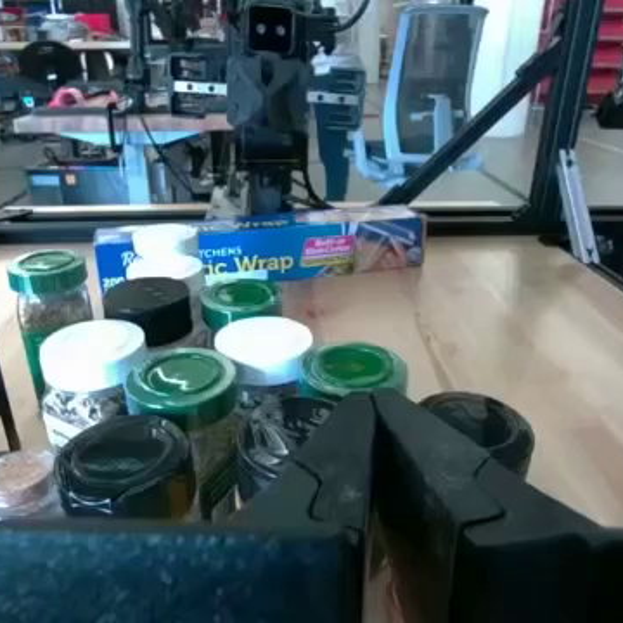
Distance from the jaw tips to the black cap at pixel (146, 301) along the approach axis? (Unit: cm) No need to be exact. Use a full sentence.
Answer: The approach-axis offset between the TCP and the black cap at pixel (146, 301) is 17 cm.
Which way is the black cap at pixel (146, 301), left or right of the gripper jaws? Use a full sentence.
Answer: Relative to the gripper, the black cap at pixel (146, 301) is on the left.
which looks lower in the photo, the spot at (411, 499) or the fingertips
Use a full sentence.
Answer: In the photo, the spot at (411, 499) appears lower than the fingertips.
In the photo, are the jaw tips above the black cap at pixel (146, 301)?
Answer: No.
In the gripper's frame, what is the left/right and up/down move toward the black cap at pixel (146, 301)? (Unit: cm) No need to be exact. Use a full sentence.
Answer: The in-plane displacement from the gripper axis to the black cap at pixel (146, 301) amounts to 9 cm left and 3 cm down.
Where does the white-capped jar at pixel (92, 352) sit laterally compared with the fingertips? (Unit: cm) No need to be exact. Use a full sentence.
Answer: Compared with the fingertips, the white-capped jar at pixel (92, 352) sits off to the side by 11 cm left.
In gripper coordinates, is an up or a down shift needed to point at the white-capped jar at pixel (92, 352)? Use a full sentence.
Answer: In the gripper's own frame, pointing straight at the white-capped jar at pixel (92, 352) requires the gripper to move down.
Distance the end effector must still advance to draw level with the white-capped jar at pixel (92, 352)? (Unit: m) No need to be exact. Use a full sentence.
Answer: In the gripper's forward direction, the gap from the tips to the white-capped jar at pixel (92, 352) measures 0.12 m.
